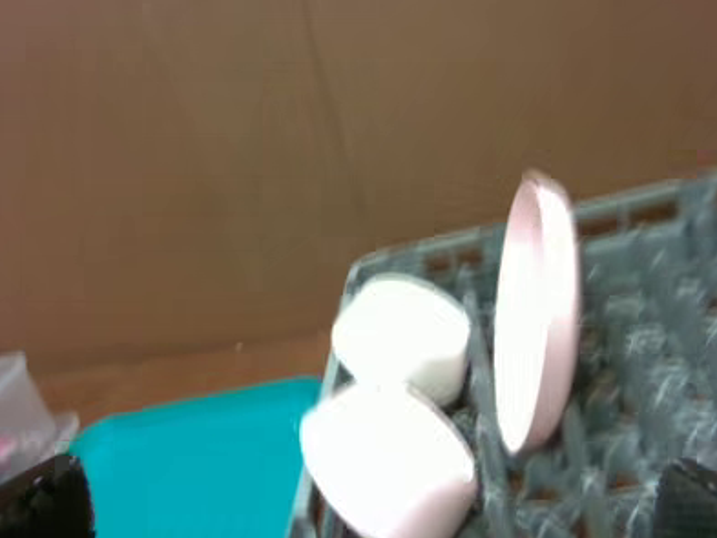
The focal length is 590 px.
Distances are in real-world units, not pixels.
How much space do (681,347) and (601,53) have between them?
265mm

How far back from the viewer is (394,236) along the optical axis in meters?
0.650

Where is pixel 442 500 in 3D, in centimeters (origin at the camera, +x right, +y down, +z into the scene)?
(4.6, 12.8, 32.4)

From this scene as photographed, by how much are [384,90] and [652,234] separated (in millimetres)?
292

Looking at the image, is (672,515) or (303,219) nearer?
(672,515)

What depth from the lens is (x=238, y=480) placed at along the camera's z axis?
0.527 m

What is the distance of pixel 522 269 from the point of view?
0.456 meters

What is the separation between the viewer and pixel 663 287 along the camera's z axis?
0.515m

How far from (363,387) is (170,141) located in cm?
40.9

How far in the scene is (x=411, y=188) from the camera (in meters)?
0.620

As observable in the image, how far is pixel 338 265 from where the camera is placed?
2.239 feet

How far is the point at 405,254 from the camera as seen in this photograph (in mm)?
609

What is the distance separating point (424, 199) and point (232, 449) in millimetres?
315

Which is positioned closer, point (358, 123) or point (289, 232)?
point (358, 123)

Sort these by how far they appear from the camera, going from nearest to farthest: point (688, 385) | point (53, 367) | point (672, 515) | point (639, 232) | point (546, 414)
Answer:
point (672, 515), point (546, 414), point (688, 385), point (639, 232), point (53, 367)

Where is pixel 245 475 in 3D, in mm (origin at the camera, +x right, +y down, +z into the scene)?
(-101, 185, 532)

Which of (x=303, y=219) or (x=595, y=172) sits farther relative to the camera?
(x=303, y=219)

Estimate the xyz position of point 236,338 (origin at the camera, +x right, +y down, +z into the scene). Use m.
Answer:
(-0.157, 0.089, 0.765)

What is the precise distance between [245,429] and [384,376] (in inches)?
8.39

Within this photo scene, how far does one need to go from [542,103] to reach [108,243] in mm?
530

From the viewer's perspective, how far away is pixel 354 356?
45.6 centimetres

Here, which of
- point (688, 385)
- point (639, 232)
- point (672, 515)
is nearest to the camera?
point (672, 515)

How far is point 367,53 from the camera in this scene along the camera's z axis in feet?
1.841
